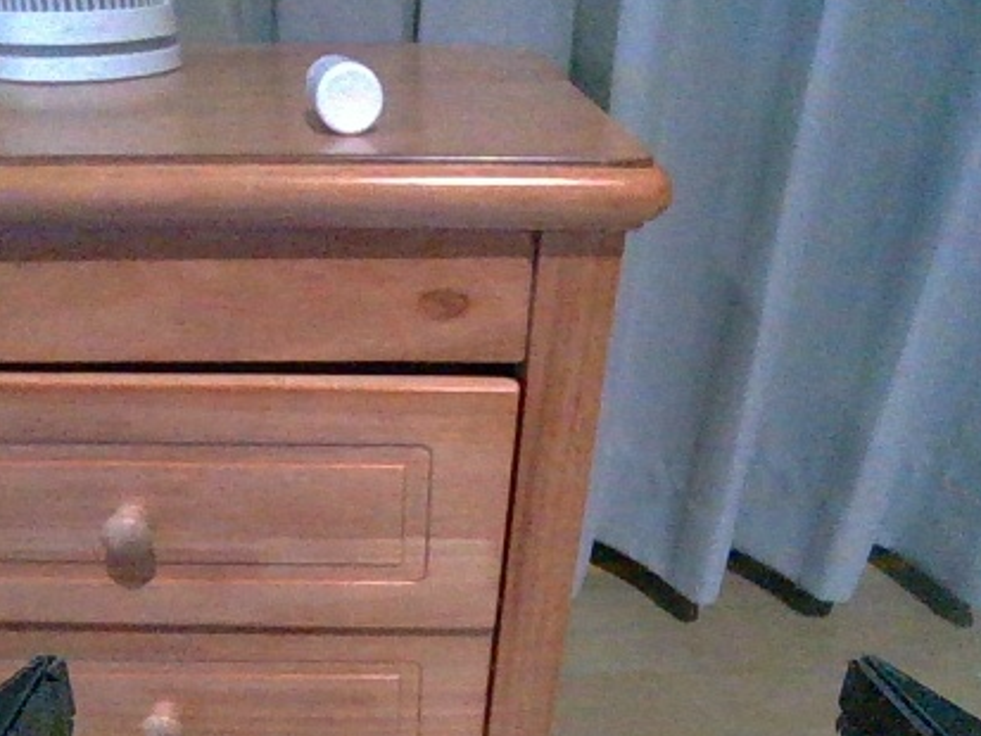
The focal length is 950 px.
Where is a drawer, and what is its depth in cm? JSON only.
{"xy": [328, 497], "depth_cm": 46.6}
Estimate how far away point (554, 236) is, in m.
0.41
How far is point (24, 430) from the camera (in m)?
0.45
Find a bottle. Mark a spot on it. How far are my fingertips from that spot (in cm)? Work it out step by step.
Where the fingertips would meet: pixel (447, 693), depth ≈ 10.0 cm
Bottle: pixel (343, 93), depth ≈ 41.6 cm
Ahead = object depth - fingertip depth = 41.6 - 10.0 = 31.6 cm
Right of the fingertips ≈ -2.1 cm
Down from the fingertips ≈ -19.4 cm
Straight-line distance = sqrt(ahead^2 + right^2 + down^2) = sqrt(31.6^2 + (-2.1)^2 + (-19.4)^2) = 37.1 cm
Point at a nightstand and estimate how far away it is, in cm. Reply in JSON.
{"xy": [576, 376], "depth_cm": 44.1}
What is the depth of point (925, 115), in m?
0.70
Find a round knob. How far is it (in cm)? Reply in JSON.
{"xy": [129, 537], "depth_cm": 47.2}
